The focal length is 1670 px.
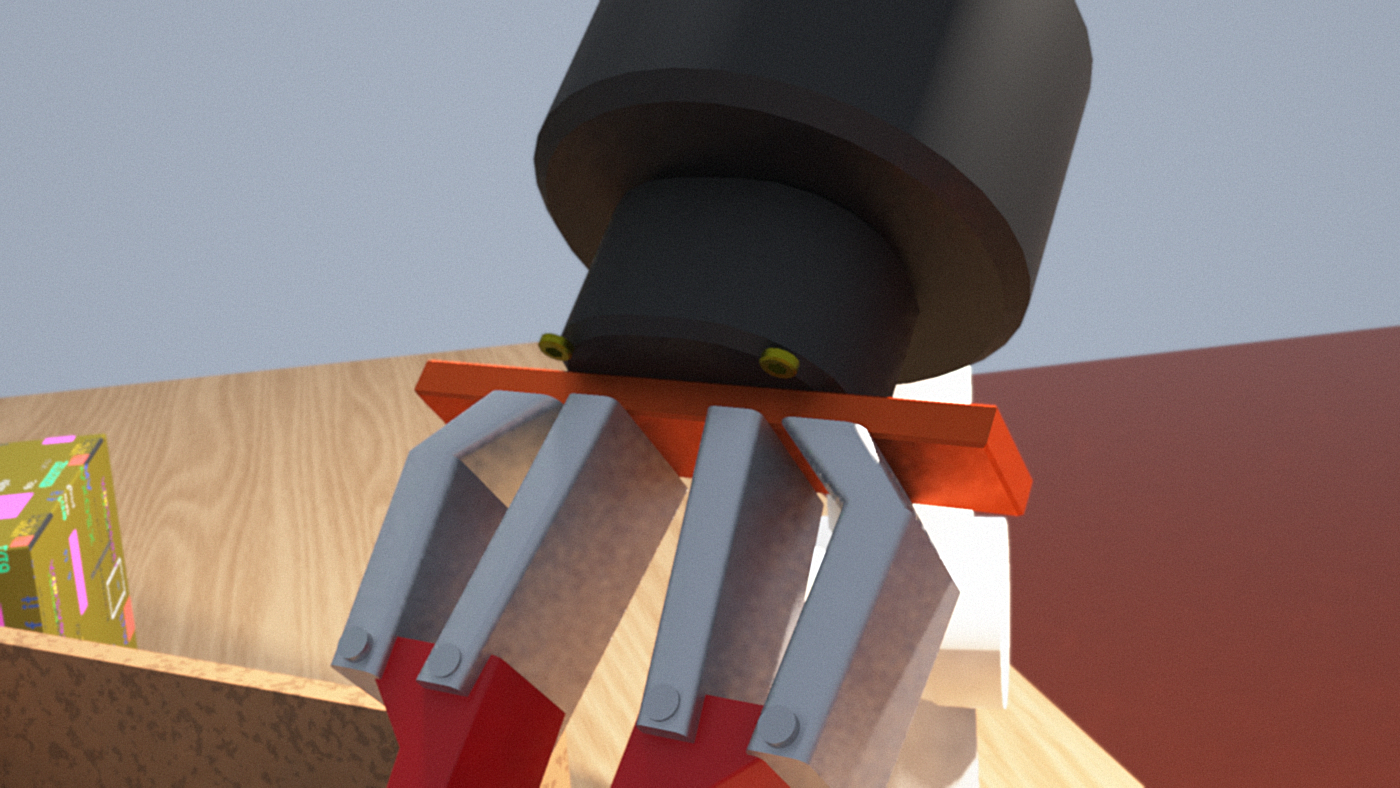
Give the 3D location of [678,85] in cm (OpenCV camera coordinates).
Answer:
(-0.3, -4.0, 21.5)

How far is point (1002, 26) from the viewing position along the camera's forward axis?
0.22 m

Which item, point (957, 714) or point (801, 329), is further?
point (957, 714)

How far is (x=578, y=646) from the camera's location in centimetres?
22.5

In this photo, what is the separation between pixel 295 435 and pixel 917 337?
135.5cm

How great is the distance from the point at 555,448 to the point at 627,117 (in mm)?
45

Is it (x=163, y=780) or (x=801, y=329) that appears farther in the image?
(x=163, y=780)

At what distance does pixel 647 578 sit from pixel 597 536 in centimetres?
88.8

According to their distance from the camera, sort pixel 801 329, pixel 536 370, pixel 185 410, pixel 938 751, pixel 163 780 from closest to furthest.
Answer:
1. pixel 801 329
2. pixel 536 370
3. pixel 163 780
4. pixel 938 751
5. pixel 185 410

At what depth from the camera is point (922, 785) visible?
2.066 feet

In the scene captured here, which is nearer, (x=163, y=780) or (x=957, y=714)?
(x=163, y=780)

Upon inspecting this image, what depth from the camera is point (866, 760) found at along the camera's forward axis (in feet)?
0.64

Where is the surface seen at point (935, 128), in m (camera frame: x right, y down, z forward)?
(0.030, -0.034, 0.213)

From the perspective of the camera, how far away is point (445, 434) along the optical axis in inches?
9.11

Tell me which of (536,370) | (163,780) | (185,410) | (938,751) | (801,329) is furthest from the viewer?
(185,410)

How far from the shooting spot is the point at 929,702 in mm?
622

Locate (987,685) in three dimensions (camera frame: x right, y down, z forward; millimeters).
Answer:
(104, 106, 607)

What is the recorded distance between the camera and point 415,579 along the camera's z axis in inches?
8.71

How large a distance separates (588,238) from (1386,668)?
3045 millimetres

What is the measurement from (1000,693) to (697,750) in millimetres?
439

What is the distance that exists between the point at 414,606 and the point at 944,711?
434 millimetres

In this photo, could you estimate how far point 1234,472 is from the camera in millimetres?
4181

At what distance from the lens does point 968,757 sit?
2.096 feet
